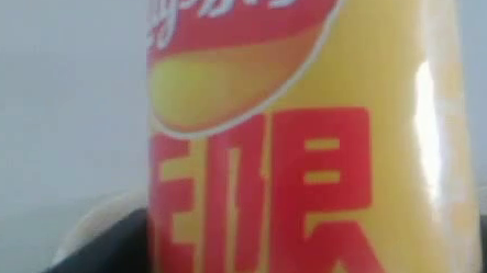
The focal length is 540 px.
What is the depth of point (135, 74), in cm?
24.5
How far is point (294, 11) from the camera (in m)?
0.08
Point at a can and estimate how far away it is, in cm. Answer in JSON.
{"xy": [316, 249], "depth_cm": 7.4}
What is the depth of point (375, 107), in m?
0.08
